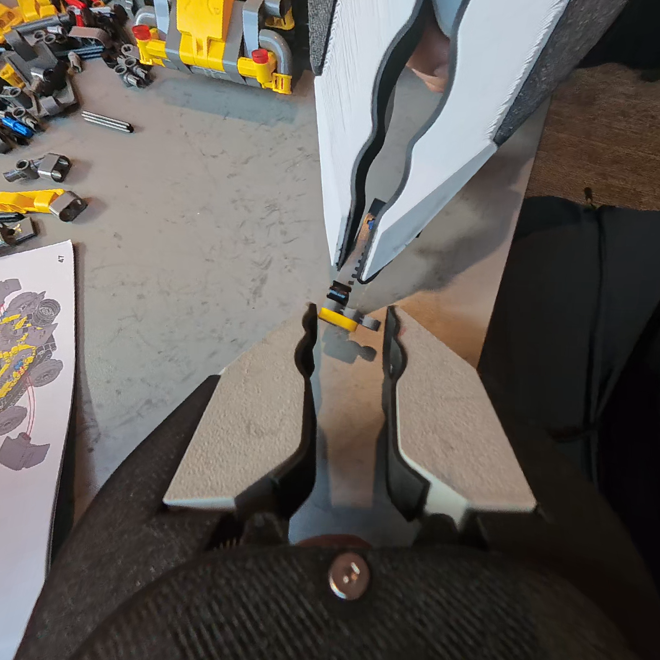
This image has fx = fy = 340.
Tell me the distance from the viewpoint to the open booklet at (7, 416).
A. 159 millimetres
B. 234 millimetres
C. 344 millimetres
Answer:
A
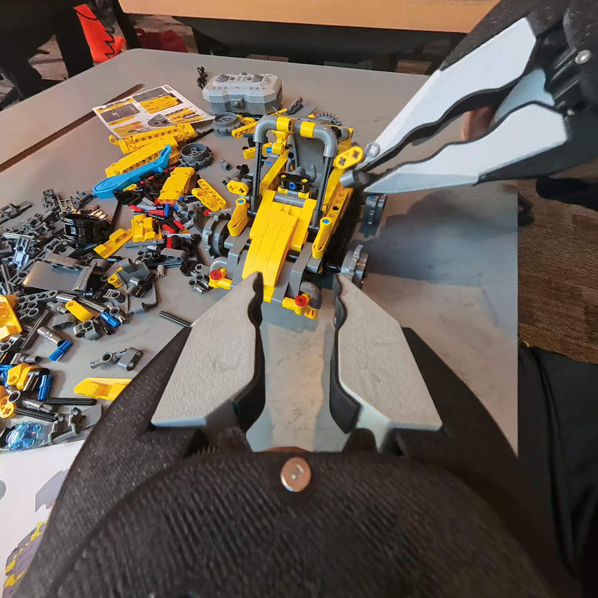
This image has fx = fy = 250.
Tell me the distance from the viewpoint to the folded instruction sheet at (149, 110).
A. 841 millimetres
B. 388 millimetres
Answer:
B
